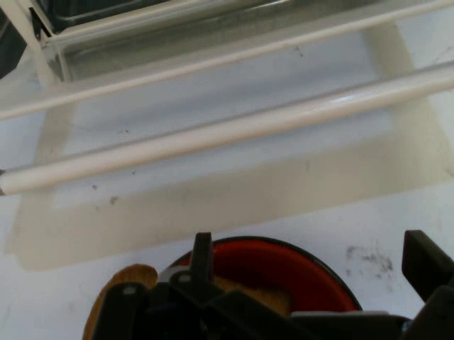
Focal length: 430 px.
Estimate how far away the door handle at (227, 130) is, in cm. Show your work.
Actual size ~ 1.4 cm
Edge pixels: (225, 121), (230, 142)
Apparent size = sqrt((230 - 225)**2 + (142 - 121)**2) = 22 px
Distance from the camera = focal length * actual size / apparent size = 430 * 1.4 / 22 = 27.4 cm
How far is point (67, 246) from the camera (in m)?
0.400
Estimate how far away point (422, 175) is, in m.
0.365
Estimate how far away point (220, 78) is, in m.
0.482
